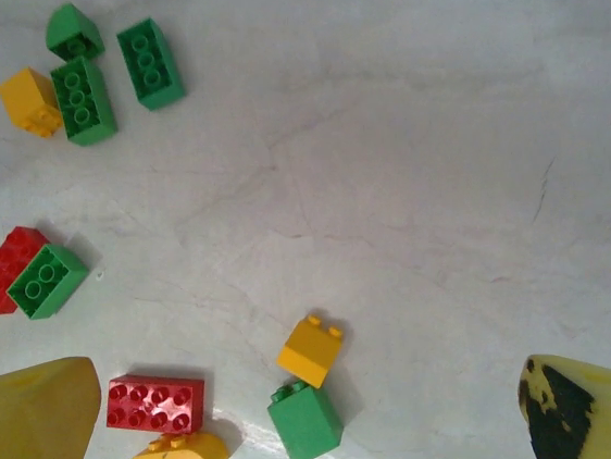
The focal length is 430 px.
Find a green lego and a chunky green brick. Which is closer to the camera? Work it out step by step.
Green lego: pixel (148, 58), depth ≈ 33.1 cm
Chunky green brick: pixel (308, 423), depth ≈ 25.9 cm
Comparison: 25.9 < 33.1
Closer to the camera: chunky green brick
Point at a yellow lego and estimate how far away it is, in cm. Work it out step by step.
Position in the image: (310, 351)
Endpoints: (296, 376), (323, 328)
Apparent size = √((323 - 296)² + (376 - 328)²) = 55 px
Real size ≈ 3.6 cm
Distance = focal length × real size / apparent size = 430 × 3.6 / 55 = 28.1 cm
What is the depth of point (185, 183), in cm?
33.0
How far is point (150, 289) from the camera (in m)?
0.323
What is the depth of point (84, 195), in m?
0.344
